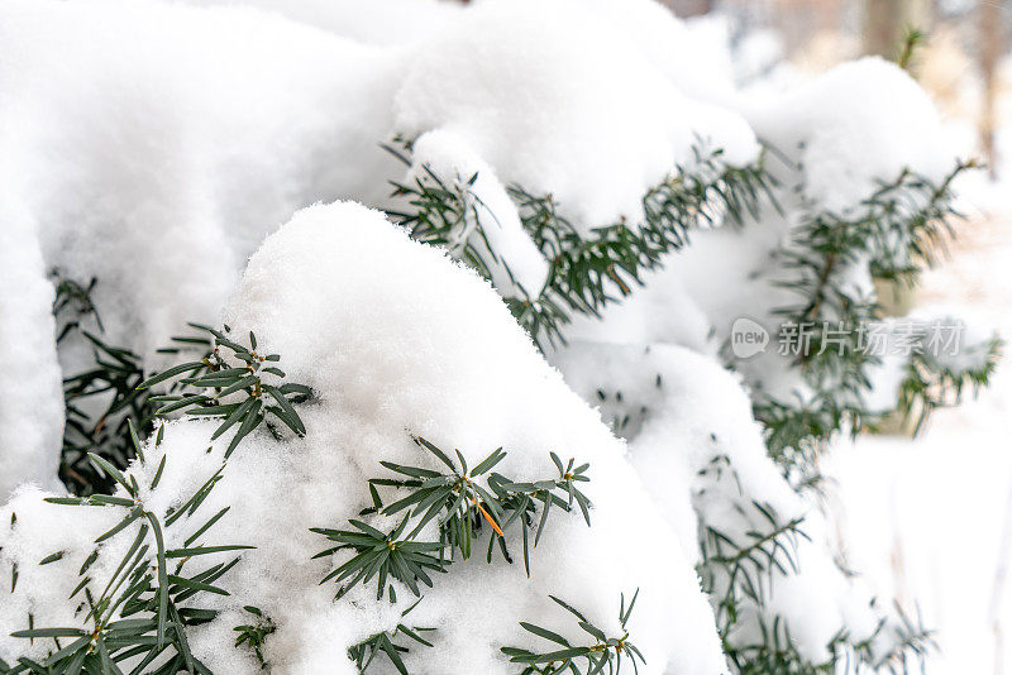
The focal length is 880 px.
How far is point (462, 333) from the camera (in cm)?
32.5
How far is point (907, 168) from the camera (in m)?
0.510
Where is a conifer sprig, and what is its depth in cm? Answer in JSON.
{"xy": [578, 249], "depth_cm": 43.6}
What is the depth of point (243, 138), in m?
0.449
